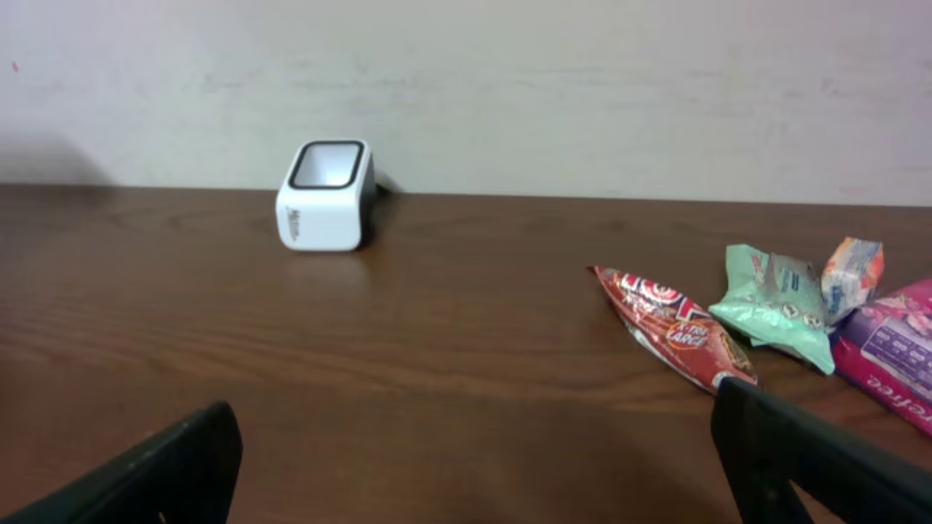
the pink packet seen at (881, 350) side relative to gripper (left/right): right
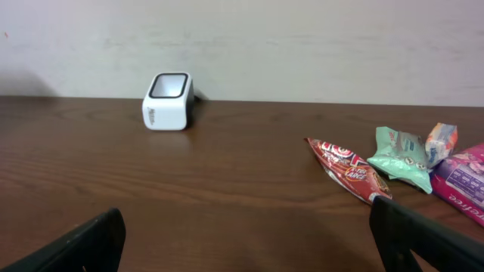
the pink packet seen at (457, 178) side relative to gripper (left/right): right
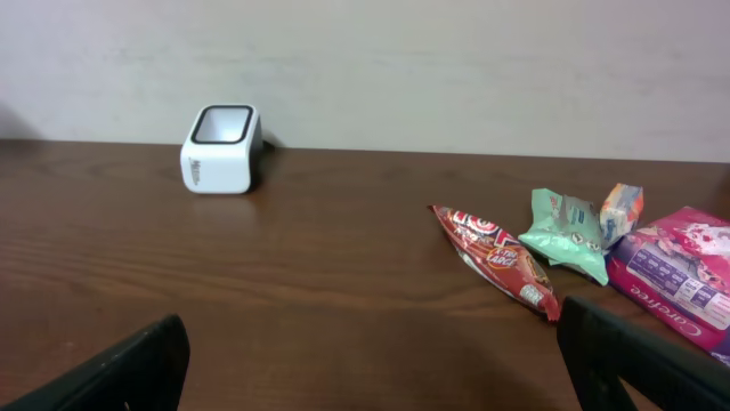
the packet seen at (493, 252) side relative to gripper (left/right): right
